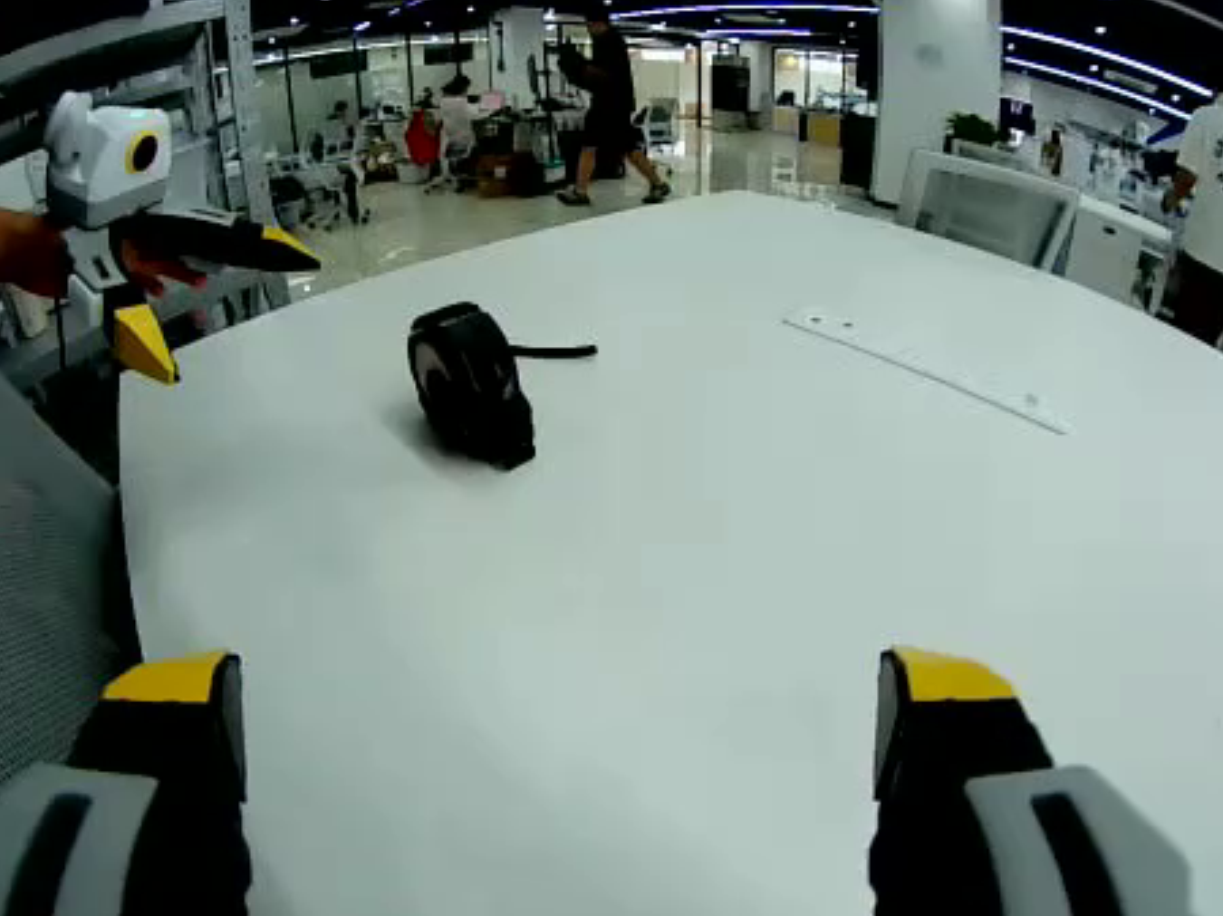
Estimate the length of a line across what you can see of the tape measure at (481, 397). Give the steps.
Physical size ≈ 8.0 cm
Endpoints: (462, 451), (504, 334)
Apparent size = sqrt((504 - 462)^2 + (451 - 334)^2) = 124 px
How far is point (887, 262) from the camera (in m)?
0.708
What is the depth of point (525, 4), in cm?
562.6
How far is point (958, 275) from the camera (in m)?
0.668
